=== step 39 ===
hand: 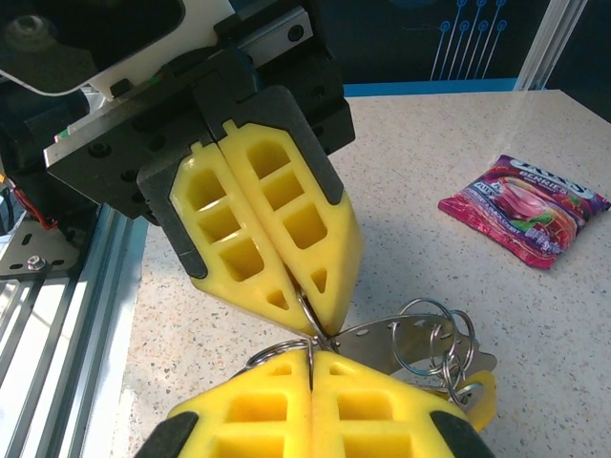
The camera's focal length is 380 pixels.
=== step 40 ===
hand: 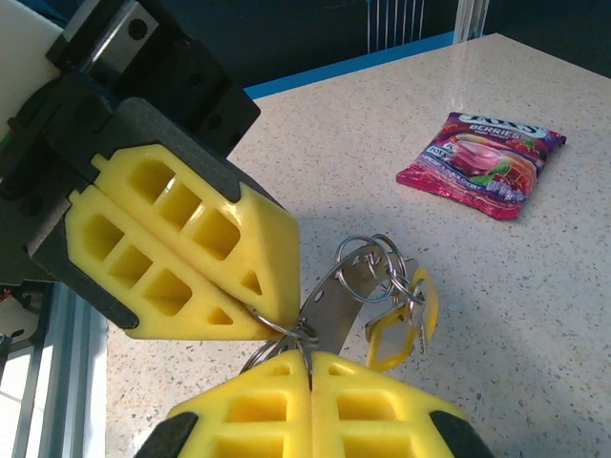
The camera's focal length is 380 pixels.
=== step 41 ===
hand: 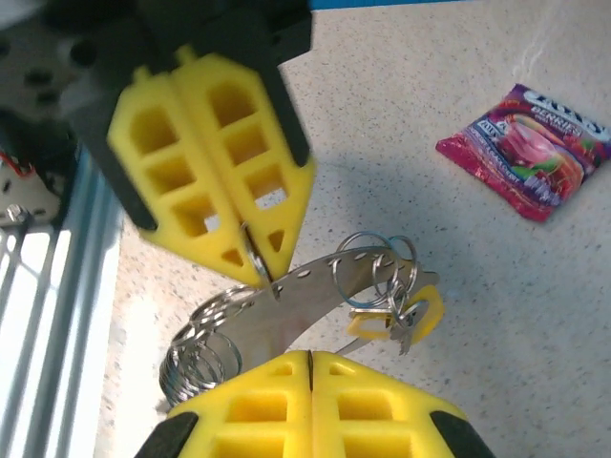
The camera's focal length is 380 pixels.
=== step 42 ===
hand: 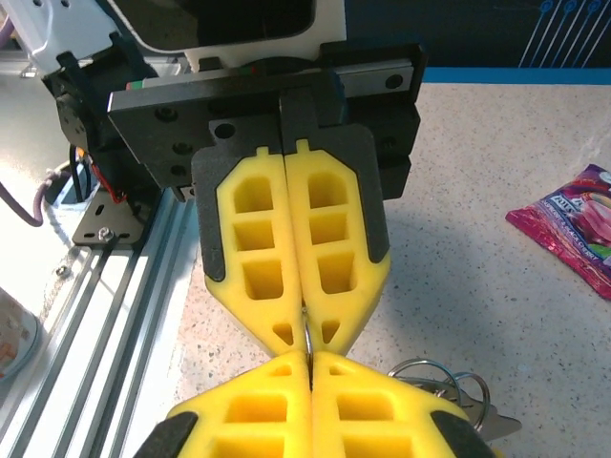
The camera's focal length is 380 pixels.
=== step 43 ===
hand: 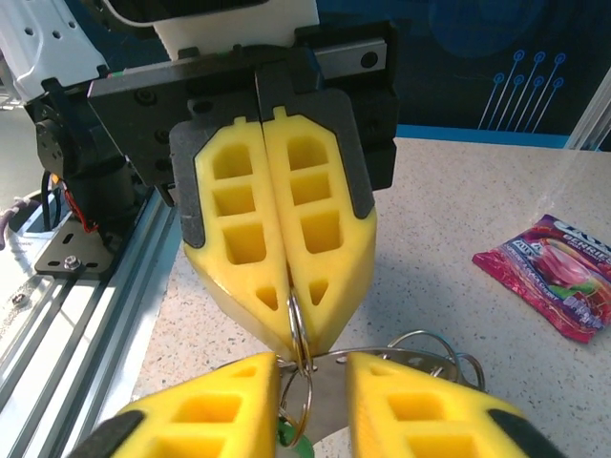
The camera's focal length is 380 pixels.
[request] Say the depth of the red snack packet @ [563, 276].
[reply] approx. 37.4 cm
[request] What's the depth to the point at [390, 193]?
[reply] approx. 50.6 cm
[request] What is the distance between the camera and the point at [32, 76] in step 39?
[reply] approx. 8.8 cm
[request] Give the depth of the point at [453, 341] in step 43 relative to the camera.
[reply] approx. 33.5 cm
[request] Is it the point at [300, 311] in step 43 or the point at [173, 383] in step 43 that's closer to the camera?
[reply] the point at [300, 311] in step 43
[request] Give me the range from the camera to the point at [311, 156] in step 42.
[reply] approx. 10.5 cm
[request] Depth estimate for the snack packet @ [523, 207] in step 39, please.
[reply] approx. 39.9 cm
